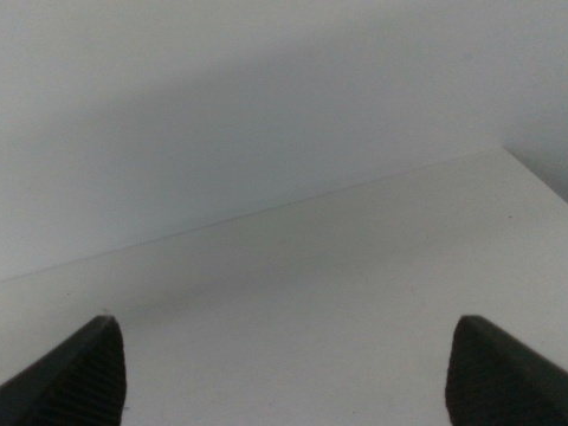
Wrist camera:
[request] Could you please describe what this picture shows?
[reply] The picture shows a plain, pale, empty surface meeting a light grey wall, with two dark, blurry gripper fingers at the lower corners.
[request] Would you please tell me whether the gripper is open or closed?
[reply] The gripper is open.
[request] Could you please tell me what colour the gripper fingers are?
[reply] The gripper fingers are black.
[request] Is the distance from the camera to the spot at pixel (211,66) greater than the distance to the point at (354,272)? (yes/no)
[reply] Yes.
